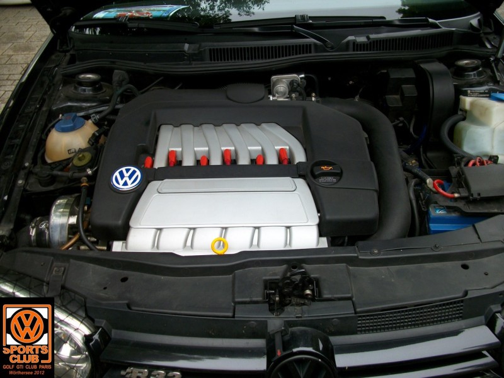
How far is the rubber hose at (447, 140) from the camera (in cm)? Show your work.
Edge pixels: (457, 113), (469, 159)
Physical size ~ 11.9 cm
Size in pixels = sqrt((469 - 457)**2 + (159 - 113)**2) = 48 px
Focal length ~ 490 px
Depth = focal length * physical size / size in pixels = 490 * 11.9 / 48 = 121.5 cm
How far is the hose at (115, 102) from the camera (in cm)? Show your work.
Edge pixels: (91, 120), (137, 89)
Physical size ~ 14.5 cm
Size in pixels = sqrt((137 - 91)**2 + (120 - 89)**2) = 55 px
Depth = focal length * physical size / size in pixels = 490 * 14.5 / 55 = 129.2 cm
